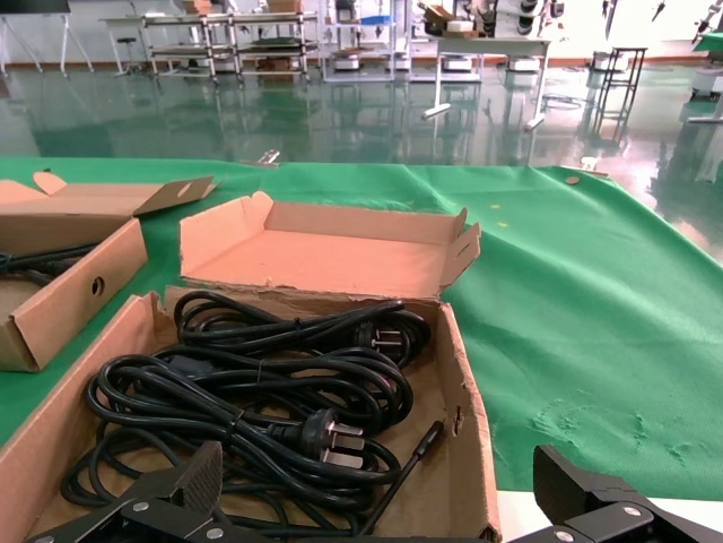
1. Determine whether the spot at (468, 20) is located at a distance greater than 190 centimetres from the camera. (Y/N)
Y
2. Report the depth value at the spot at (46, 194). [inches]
I'd estimate 24.8 inches.
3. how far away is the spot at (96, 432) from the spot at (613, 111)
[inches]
Estimated: 159.8 inches.
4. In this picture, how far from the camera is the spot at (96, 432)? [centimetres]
I'd estimate 28.3 centimetres.
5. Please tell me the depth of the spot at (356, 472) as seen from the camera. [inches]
It's about 9.4 inches away.
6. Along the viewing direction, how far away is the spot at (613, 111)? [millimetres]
Roughly 3445 millimetres from the viewpoint.
